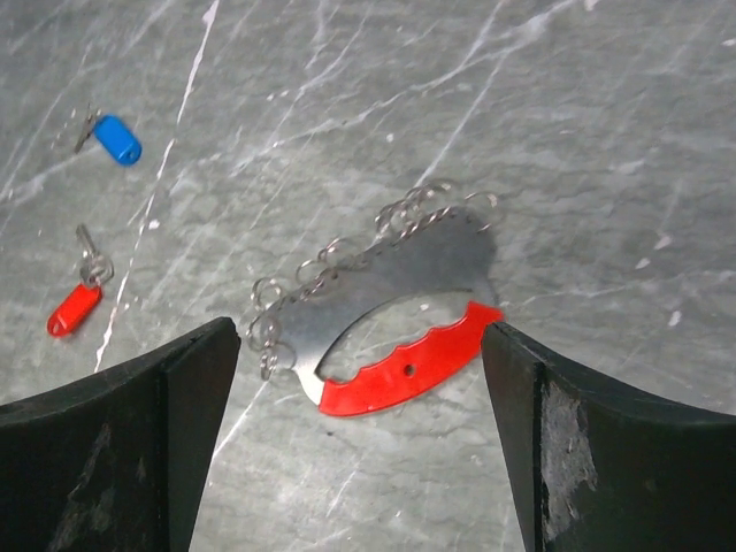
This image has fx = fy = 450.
**Question:** In pixel coordinates with the origin at the top-left and y increasing downward, which has the smaller y value: the blue key located at [113, 135] or the red key located at [83, 299]?
**Answer:** the blue key

**Question:** Calling sorted(objects, key=lambda o: o.y) on pixel coordinates with y pointing down, which is first, the red key located at [83, 299] or the blue key located at [113, 135]?
**Answer:** the blue key

**Question:** Hooking the red key located at [83, 299] and towing it leftward across the picture would take it which way, toward the centre or away from the centre?
**Answer:** away from the centre

**Question:** Scanning this image left to right, as in English, would you reach the red key located at [83, 299] after or before the centre?
**Answer:** before

